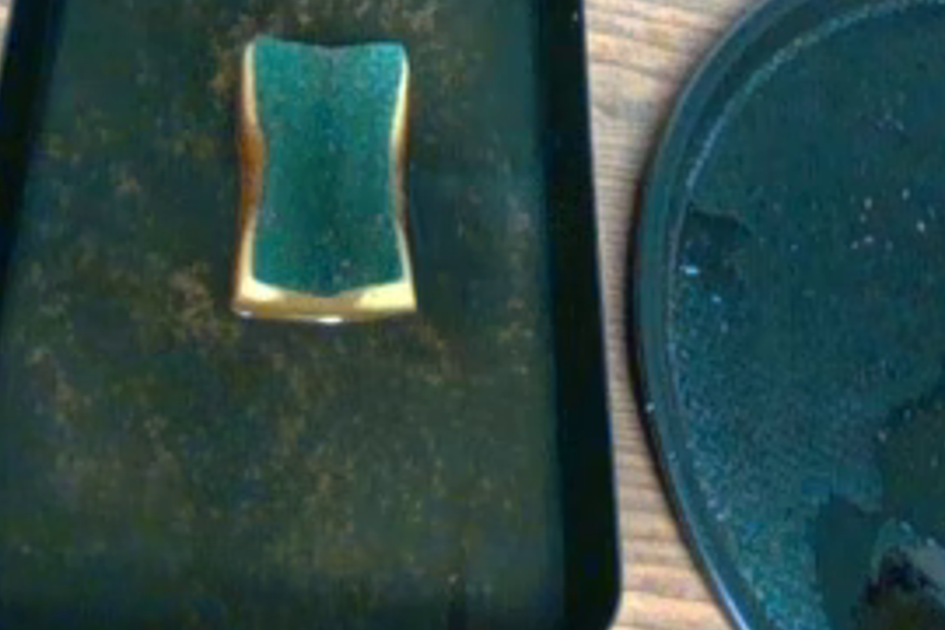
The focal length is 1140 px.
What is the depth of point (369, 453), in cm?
34.9
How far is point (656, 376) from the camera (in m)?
0.366
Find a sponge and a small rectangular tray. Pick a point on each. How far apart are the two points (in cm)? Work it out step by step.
Sponge: at (327, 183), depth ~ 35.7 cm
Small rectangular tray: at (96, 442), depth ~ 33.6 cm
Offset in the image plane ~ 10.2 cm
Depth offset = 35.7 - 33.6 = 2.1 cm
Total distance = sqrt(offset in the image plane**2 + depth offset**2) = sqrt(10.2**2 + 2.1**2) = 10.4 cm
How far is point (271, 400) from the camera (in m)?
0.350
